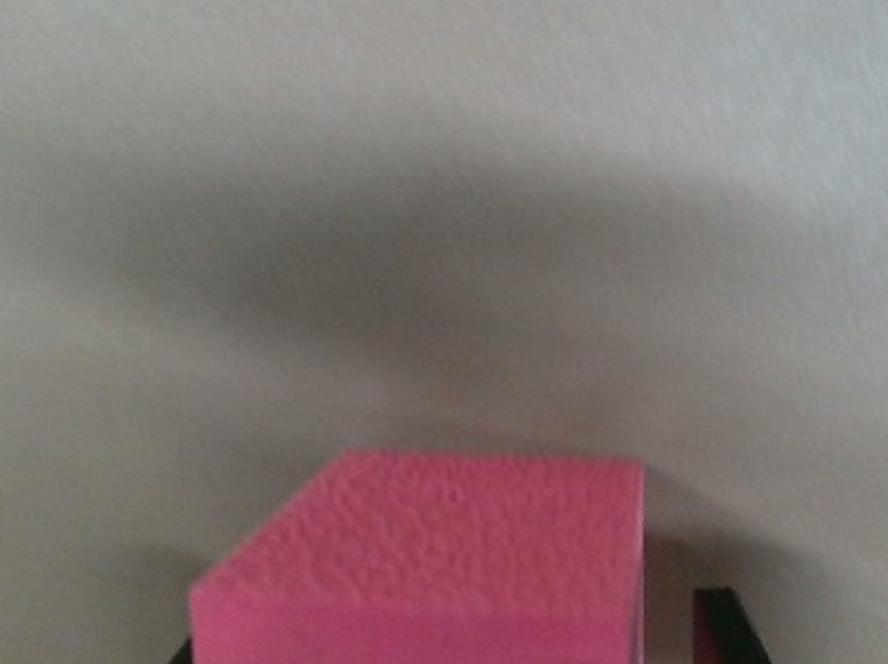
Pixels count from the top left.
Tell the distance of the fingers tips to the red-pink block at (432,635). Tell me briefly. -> The distance from the fingertips to the red-pink block at (432,635) is 0.06 metres.
